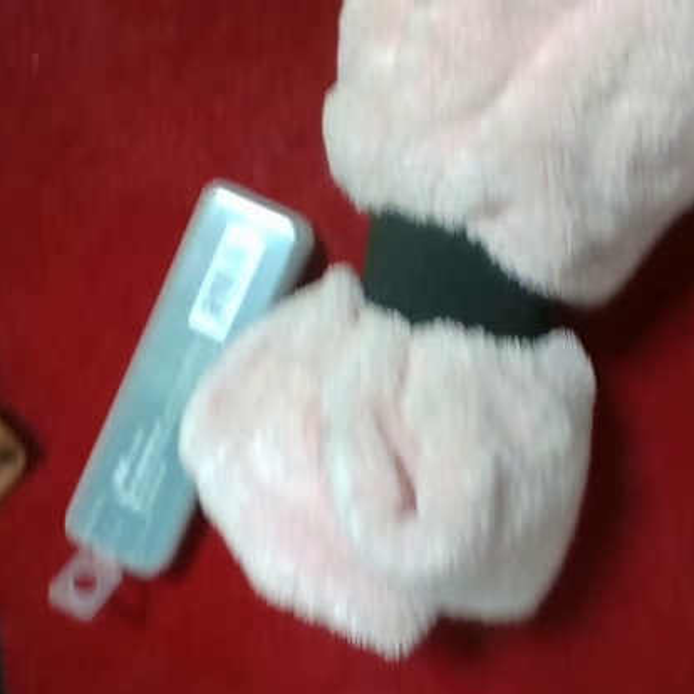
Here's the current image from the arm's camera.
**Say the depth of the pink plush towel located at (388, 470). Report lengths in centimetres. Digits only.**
22

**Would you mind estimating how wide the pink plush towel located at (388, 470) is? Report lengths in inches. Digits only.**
4

